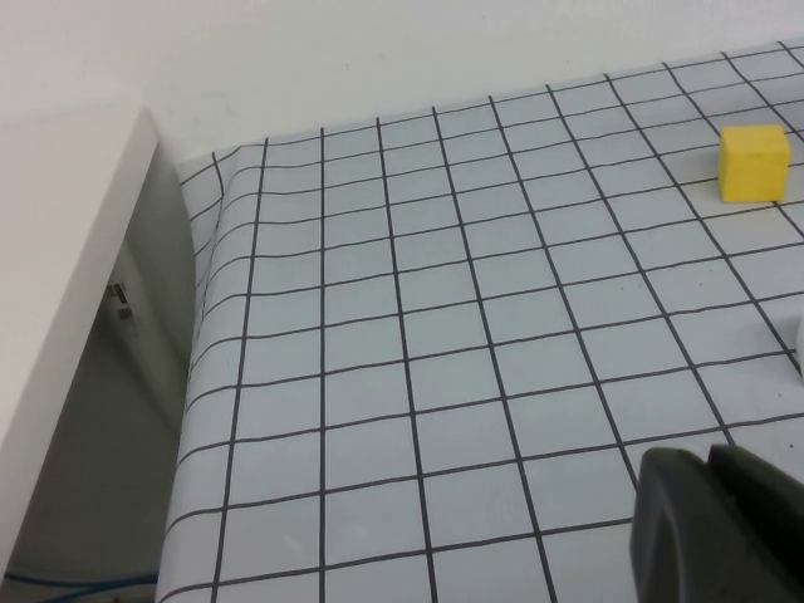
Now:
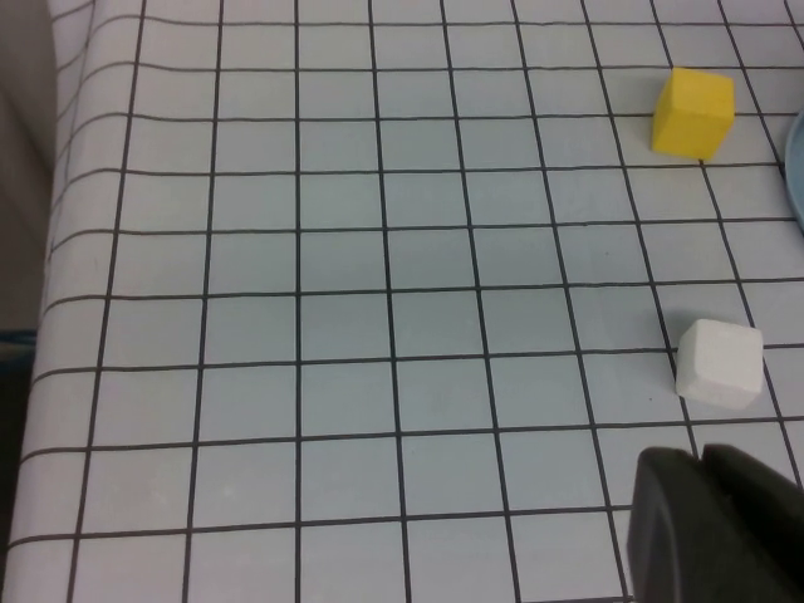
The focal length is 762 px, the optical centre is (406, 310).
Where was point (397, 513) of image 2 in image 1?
[530, 529]
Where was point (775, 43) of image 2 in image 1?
out of view
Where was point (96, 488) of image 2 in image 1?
[234, 539]
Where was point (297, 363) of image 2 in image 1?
[412, 414]
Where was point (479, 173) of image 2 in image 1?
[561, 246]
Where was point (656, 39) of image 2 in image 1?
[706, 128]
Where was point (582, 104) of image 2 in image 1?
[647, 182]
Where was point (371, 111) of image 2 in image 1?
[455, 221]
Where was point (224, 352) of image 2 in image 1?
[344, 414]
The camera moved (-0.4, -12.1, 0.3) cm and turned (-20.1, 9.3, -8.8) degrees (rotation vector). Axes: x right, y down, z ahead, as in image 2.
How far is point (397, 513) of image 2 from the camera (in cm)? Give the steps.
Same point in image 1: (530, 529)
Lens distortion: small
Corrected for the turn = (530, 529) rotated by (20.1, -9.3, 8.8) degrees = (389, 262)
Shift in y = 262 - 513 = -251 px
Pixels from centre = 262 - 310 = -48 px
Depth = (focal length · move down - pixels from centre · move ahead) / shift = (762 · (-12.1) - (-48) · 0.3) / (-251) = (-9220.2 - (-14.4)) / (-251) = -9205.8 / (-251) = 36.7 cm
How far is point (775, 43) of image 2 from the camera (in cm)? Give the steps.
Same point in image 1: out of view, so can't triangulate
Depth by eye ≈ 55.0 cm
